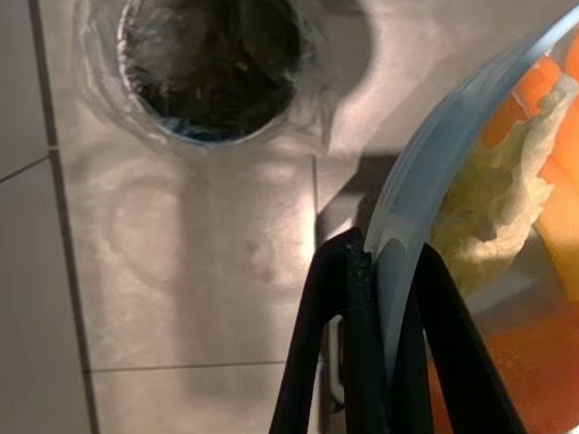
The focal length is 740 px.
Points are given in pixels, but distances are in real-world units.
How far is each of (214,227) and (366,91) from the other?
0.970ft

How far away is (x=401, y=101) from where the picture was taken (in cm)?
107.6

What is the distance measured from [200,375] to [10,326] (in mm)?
415

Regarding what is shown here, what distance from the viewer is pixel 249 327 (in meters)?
1.157

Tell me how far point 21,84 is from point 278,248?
0.424 metres

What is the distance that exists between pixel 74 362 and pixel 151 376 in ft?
0.567

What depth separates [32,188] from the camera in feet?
3.018

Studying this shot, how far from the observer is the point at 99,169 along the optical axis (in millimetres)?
1093

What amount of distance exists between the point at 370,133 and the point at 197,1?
372mm

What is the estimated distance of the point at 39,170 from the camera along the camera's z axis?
953mm

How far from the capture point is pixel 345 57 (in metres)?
1.059

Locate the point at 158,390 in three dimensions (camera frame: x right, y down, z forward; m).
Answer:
(-0.212, 0.280, 1.182)

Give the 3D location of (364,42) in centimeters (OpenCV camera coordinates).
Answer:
(10.3, -23.9, 105.6)

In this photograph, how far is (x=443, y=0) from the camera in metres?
1.044

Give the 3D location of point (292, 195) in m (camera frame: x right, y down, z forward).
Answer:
(0.003, -0.029, 1.106)

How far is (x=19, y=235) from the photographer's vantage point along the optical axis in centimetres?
87.3

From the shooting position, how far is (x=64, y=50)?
41.21 inches

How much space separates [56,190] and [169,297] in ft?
0.747
